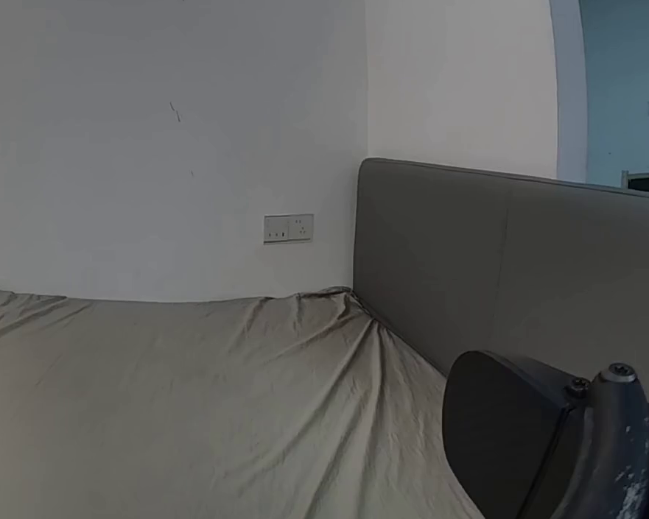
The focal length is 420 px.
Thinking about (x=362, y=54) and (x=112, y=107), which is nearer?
(x=112, y=107)

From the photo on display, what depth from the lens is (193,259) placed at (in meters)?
1.376

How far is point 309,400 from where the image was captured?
0.936 metres

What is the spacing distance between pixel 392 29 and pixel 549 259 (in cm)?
90.2

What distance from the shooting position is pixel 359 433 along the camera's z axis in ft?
2.734

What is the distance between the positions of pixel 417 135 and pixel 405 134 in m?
0.064

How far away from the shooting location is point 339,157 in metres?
1.456

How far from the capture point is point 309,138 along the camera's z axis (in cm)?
139.8

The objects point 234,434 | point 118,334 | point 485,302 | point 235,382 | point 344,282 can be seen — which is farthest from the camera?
point 344,282

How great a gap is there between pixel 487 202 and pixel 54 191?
1250mm

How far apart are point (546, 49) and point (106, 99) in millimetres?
1231

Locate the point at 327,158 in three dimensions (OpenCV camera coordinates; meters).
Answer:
(0.015, -0.348, 1.442)

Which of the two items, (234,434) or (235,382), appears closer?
(234,434)

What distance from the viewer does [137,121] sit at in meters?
1.179

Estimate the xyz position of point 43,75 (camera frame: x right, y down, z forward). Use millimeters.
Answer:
(-886, -562, 1021)

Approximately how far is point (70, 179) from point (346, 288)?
3.470ft

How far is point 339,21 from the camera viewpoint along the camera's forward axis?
51.96 inches

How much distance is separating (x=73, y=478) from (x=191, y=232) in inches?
35.79

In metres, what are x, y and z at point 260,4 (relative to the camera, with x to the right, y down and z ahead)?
(-0.183, -0.847, 1.207)

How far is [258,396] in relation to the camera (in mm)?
934

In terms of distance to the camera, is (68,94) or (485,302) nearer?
(485,302)

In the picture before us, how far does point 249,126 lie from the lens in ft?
4.312

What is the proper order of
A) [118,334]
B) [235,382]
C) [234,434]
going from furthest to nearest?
[118,334] > [235,382] > [234,434]
